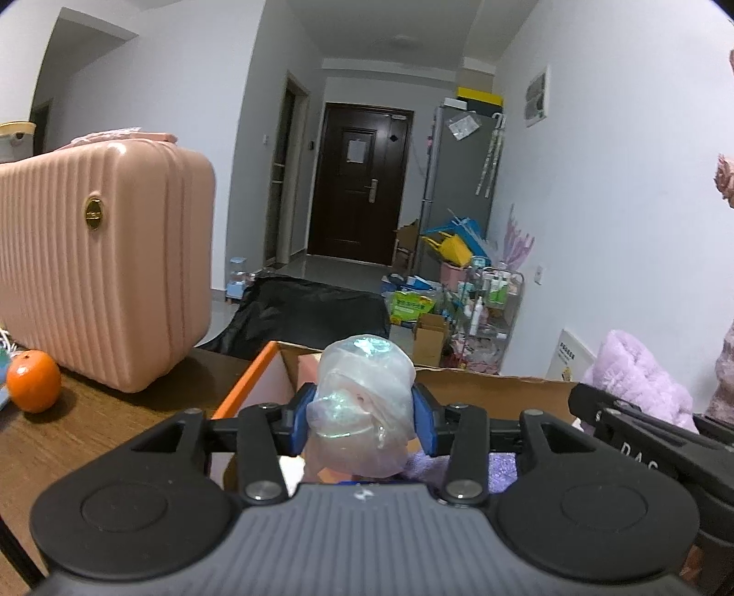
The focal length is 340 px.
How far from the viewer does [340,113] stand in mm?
4038

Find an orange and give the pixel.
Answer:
(32, 382)

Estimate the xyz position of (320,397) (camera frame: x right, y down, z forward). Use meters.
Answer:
(-0.016, 0.034, 0.123)

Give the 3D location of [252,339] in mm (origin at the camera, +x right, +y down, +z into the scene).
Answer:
(-359, 105, 1055)

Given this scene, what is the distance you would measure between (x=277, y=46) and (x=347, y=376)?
324.5 cm

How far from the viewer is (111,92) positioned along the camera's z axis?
2063mm

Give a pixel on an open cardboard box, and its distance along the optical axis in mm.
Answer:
(486, 390), 290 mm

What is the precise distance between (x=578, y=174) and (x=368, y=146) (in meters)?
3.46

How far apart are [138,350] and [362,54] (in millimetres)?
4414

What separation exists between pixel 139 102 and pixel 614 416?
11.089ft

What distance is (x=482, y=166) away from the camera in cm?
249.3

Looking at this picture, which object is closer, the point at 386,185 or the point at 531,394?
the point at 531,394

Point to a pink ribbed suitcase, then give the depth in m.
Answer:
(101, 257), 0.212 m

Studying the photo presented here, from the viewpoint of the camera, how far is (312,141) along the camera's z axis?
13.119 feet

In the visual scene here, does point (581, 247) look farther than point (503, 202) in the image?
No

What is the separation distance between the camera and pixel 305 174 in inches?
157.71

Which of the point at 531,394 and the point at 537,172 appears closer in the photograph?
the point at 531,394

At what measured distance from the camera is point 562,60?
47.53 inches

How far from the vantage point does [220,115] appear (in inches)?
83.33

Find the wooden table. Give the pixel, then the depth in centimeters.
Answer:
(92, 440), 20.3 centimeters

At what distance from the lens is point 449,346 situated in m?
2.08
